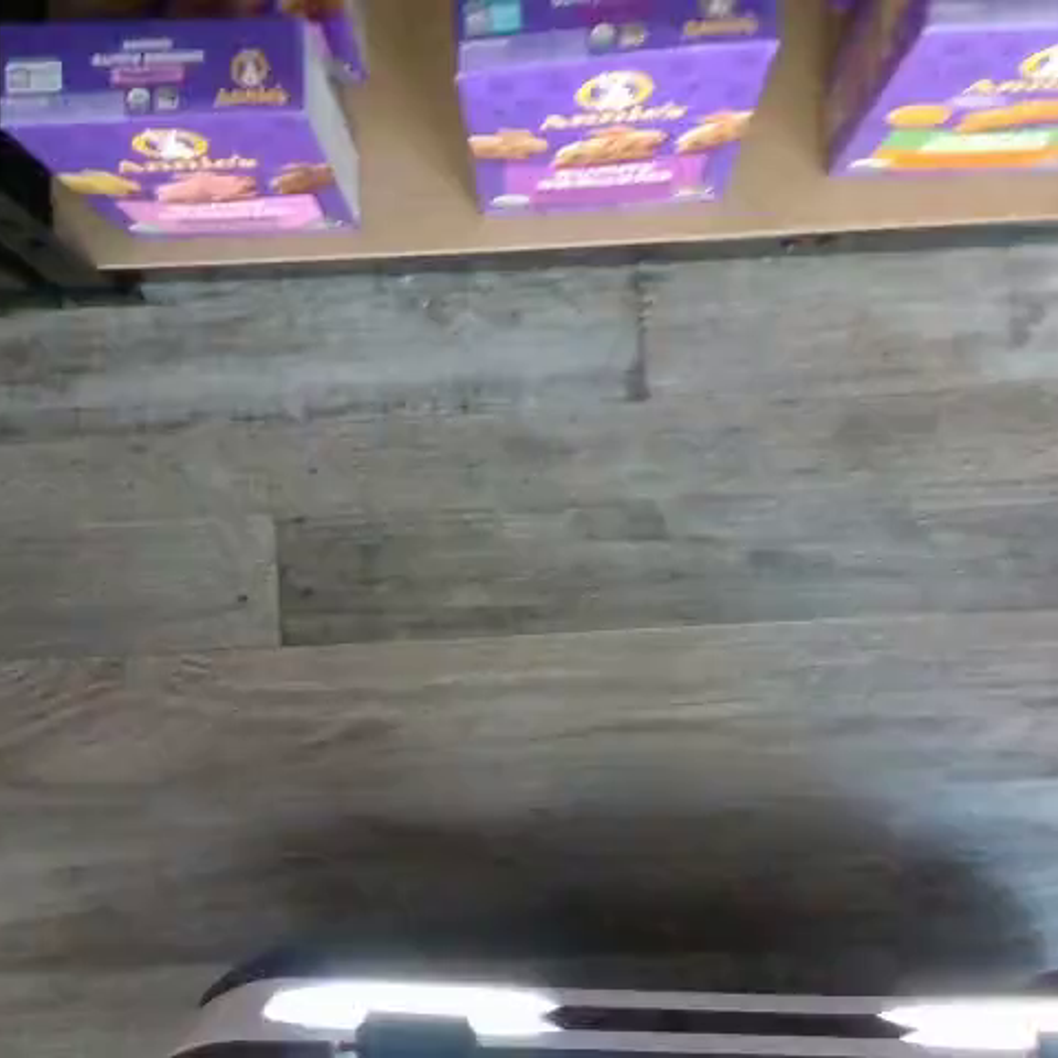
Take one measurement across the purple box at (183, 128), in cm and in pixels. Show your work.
True size ~ 17.0 cm
Opposite edges: (10, 132), (345, 125)
Size in pixels = sqrt((345 - 10)**2 + (132 - 125)**2) = 335 px
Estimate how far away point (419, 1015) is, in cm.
48.1
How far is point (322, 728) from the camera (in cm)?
83.7
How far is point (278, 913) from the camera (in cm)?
83.2
